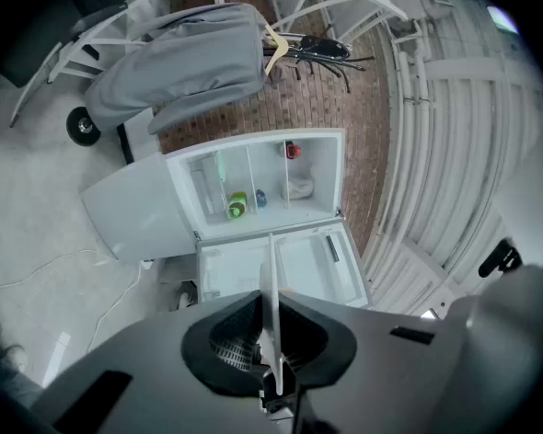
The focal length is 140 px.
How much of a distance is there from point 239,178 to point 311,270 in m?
0.797

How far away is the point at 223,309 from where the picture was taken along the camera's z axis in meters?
0.073

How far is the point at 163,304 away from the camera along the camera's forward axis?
91.2cm

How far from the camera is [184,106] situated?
46.8 centimetres

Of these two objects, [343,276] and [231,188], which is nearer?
[343,276]

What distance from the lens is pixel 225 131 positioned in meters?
0.925

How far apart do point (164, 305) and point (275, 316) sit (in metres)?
1.472

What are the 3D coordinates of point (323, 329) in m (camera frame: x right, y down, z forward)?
(0.026, 0.055, 0.054)

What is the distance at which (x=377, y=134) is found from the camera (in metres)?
1.119

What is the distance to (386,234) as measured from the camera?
4.962ft

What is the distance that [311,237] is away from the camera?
666mm

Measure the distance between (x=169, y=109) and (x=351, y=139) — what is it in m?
1.387

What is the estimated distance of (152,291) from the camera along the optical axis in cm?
83.0

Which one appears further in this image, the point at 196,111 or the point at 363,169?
the point at 363,169

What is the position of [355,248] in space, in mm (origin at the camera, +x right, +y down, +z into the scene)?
(428, 158, 636)

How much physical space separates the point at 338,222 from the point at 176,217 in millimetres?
808

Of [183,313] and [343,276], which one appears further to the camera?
[343,276]

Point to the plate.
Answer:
(270, 264)
